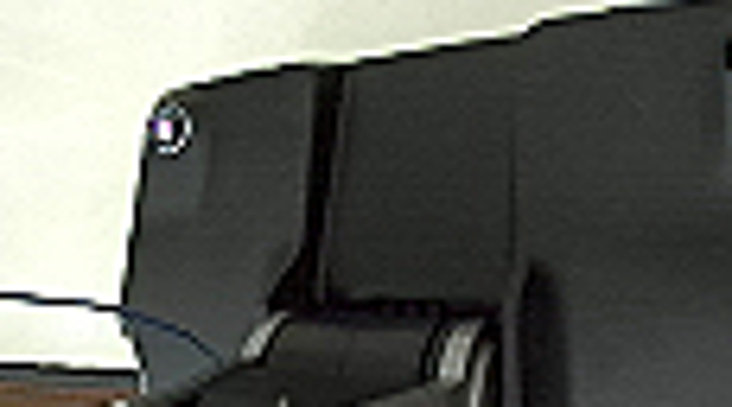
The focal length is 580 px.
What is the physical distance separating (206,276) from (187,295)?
3.0cm

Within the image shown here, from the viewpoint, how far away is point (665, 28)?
40.8 centimetres

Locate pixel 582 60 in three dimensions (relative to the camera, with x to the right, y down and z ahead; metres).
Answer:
(0.164, -0.108, 0.429)

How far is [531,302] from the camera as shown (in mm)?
414

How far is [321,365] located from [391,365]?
0.05m

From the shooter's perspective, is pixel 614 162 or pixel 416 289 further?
pixel 416 289

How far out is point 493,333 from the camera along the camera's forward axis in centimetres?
38.5

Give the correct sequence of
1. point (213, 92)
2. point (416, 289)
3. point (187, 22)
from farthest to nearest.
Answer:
point (187, 22)
point (213, 92)
point (416, 289)

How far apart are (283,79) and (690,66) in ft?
1.17

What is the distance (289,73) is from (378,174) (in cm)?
13.7

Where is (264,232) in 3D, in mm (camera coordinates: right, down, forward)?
(-95, 27, 544)

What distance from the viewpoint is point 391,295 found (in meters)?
0.50

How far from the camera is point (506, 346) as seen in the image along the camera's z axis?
15.16 inches

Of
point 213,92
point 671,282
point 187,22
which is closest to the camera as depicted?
point 671,282

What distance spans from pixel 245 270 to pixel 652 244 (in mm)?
348

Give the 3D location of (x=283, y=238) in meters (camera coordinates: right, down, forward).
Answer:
(-0.075, 0.032, 0.532)

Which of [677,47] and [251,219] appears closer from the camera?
[677,47]

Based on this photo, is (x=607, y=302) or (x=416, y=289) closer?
(x=607, y=302)

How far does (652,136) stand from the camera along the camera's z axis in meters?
0.40

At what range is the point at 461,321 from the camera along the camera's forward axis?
15.34 inches

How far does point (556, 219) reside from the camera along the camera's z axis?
16.47 inches

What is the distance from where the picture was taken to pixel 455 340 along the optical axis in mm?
369

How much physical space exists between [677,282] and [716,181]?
7.4cm
